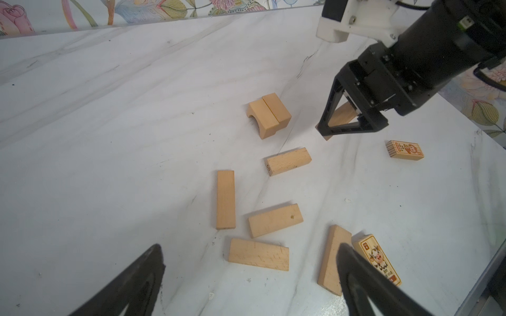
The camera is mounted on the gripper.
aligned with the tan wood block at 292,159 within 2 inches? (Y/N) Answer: N
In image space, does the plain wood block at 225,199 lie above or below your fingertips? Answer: above
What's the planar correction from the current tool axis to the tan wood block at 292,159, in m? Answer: right 0.072; down 0.052
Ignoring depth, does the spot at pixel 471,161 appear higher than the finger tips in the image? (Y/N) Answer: Y
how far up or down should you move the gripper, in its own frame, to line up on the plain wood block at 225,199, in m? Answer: down 0.076
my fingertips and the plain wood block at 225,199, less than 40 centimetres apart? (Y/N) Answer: Y
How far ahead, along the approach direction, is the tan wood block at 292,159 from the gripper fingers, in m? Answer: 0.195
